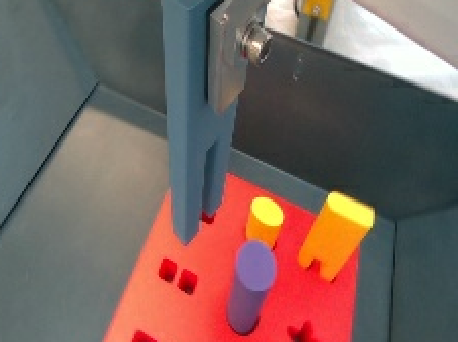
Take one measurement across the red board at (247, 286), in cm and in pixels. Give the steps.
Physical size ≈ 24.9 cm
Endpoints: (129, 286), (355, 286)
Size in the image = 355 − 129 = 226 px
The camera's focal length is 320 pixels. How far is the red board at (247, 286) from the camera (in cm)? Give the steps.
Depth = focal length × physical size / size in the image = 320 × 24.9 / 226 = 35.3 cm
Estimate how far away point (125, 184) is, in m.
0.46
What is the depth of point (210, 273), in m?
0.35
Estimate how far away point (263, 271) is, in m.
0.26
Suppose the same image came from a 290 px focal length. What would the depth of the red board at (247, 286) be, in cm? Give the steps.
Depth = focal length × physical size / size in the image = 290 × 24.9 / 226 = 32.0 cm
